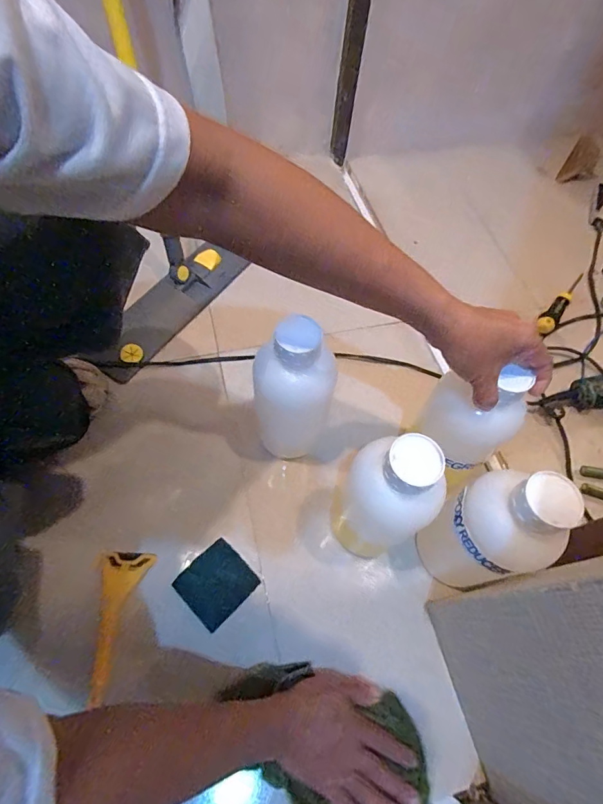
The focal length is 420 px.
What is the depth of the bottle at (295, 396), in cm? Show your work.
Edges: (295, 314), (295, 459)
Physical size ≈ 17.4 cm
Apparent size = 459 − 314 = 145 px
Depth = focal length × physical size / apparent size = 420 × 17.4 / 145 = 50.4 cm
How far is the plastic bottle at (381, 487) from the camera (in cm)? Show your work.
Edges: (377, 439), (377, 556)
Physical size ≈ 12.7 cm
Apparent size = 556 − 439 = 117 px
Depth = focal length × physical size / apparent size = 420 × 12.7 / 117 = 45.6 cm
